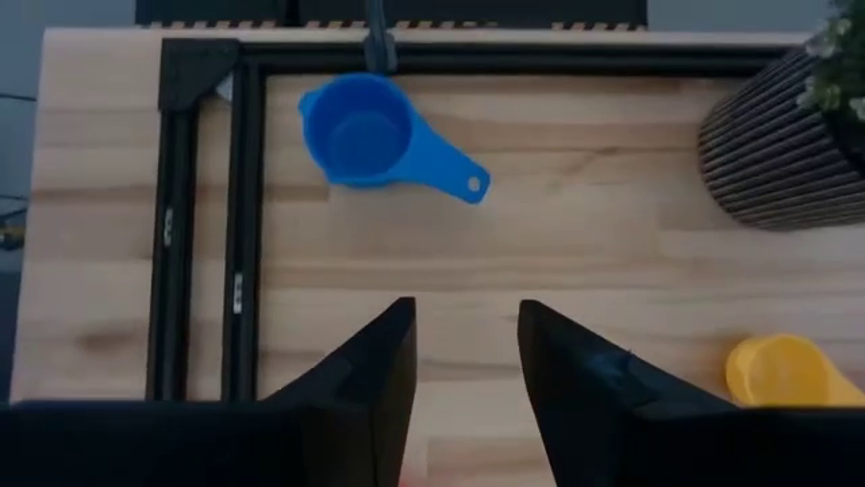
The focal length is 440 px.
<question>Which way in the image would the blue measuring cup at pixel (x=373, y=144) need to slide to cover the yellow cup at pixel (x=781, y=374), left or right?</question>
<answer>right</answer>
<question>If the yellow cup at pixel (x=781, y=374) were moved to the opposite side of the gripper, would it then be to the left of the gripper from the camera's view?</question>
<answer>yes</answer>
